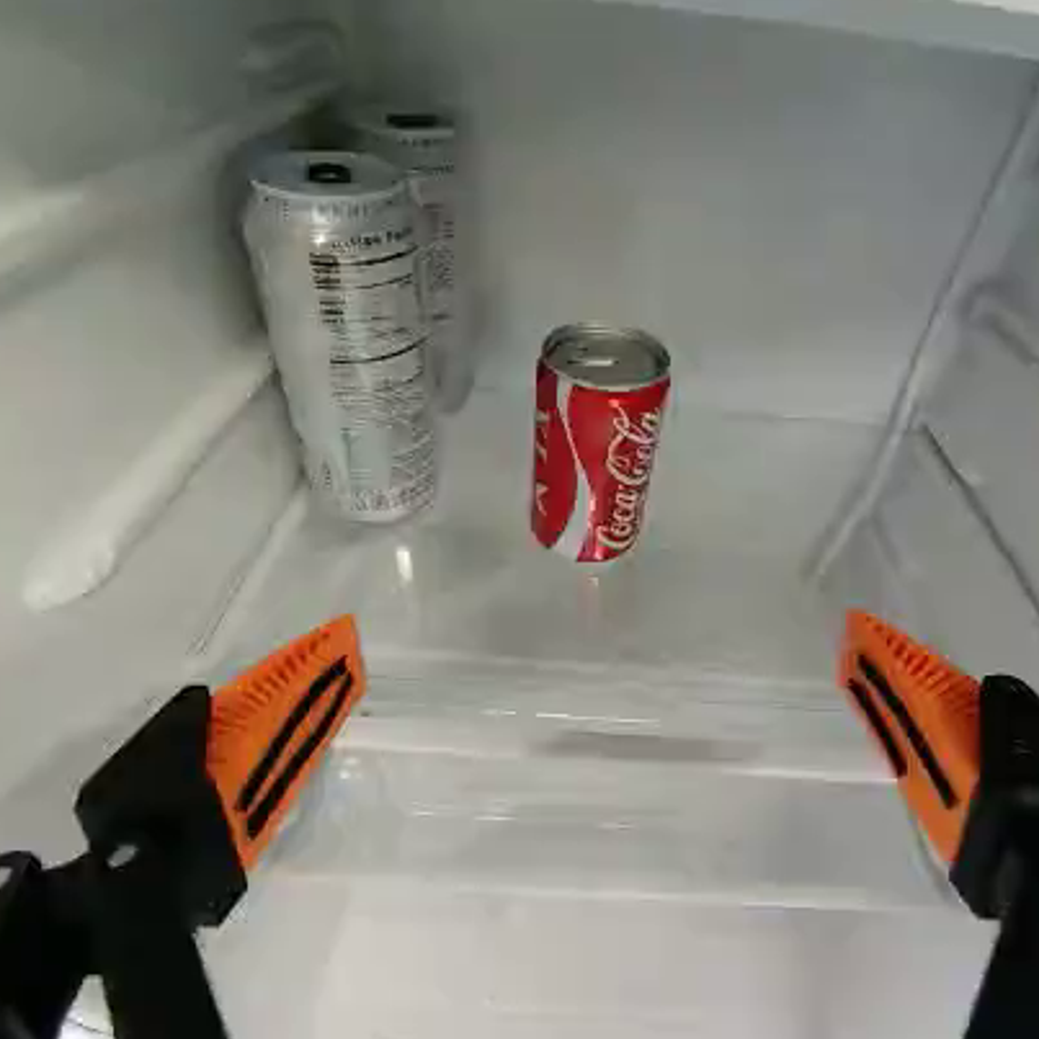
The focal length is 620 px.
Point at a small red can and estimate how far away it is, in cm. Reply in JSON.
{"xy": [602, 444], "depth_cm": 25.5}
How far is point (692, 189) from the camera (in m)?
0.352
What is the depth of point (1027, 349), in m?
0.339
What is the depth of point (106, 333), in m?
0.184
